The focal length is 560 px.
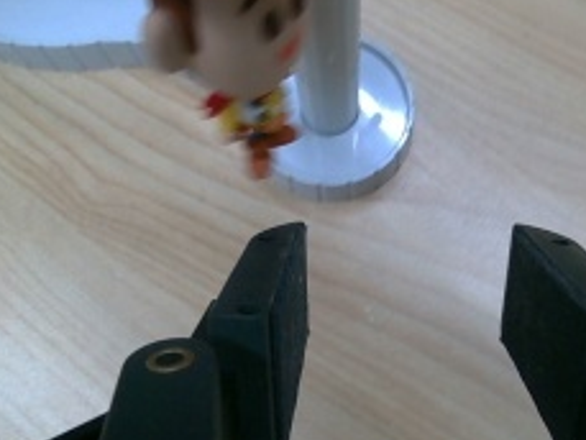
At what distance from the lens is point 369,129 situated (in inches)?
7.49

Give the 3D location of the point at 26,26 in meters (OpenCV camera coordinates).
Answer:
(-0.093, -0.068, 0.213)

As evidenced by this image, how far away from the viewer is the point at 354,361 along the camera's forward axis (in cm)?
18.2

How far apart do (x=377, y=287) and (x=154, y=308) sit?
0.248 ft

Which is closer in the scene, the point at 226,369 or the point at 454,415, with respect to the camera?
the point at 226,369

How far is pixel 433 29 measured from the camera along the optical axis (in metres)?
0.22

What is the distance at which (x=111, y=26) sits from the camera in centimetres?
21.0

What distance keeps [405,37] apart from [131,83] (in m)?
0.10

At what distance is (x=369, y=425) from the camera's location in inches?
6.92

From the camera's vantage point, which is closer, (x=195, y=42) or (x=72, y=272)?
(x=195, y=42)

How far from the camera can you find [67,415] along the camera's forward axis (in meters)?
0.19

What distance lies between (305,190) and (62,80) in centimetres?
10.3

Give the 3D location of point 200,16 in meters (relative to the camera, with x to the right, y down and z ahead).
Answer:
(-0.016, -0.036, 0.102)

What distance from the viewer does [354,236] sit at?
0.19 meters

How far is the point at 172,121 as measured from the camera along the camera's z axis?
0.21m

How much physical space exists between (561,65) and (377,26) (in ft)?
0.24

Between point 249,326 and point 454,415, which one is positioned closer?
point 249,326

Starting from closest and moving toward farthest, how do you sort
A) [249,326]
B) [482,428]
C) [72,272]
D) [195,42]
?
[249,326], [195,42], [482,428], [72,272]

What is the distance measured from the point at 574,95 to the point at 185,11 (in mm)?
161

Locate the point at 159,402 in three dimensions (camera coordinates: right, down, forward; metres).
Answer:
(-0.015, 0.020, 0.063)

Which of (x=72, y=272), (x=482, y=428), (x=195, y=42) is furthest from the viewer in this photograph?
(x=72, y=272)

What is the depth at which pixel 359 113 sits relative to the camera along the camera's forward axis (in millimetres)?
192

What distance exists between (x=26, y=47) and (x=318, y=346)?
0.481 ft
